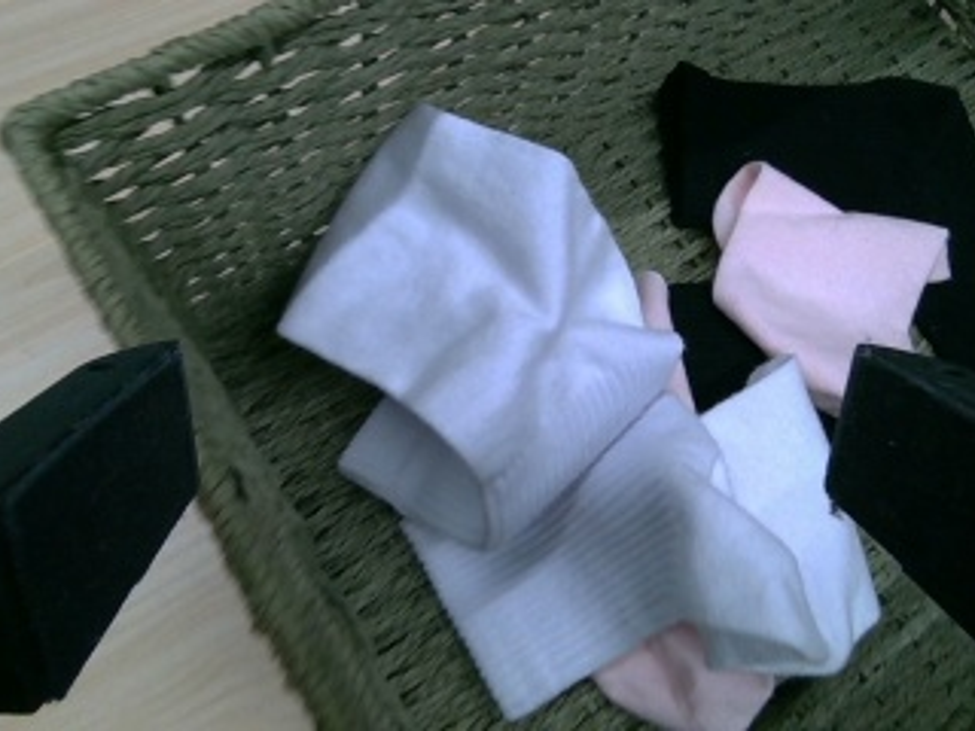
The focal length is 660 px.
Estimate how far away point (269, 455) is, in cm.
22.6
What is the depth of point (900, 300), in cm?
25.2
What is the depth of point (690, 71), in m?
0.27
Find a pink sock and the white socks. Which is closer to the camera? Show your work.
Pink sock: pixel (821, 275), depth ≈ 24.9 cm
White socks: pixel (492, 333), depth ≈ 17.2 cm
Comparison: 17.2 < 24.9
Closer to the camera: white socks
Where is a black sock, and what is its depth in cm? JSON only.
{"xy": [888, 138], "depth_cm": 28.4}
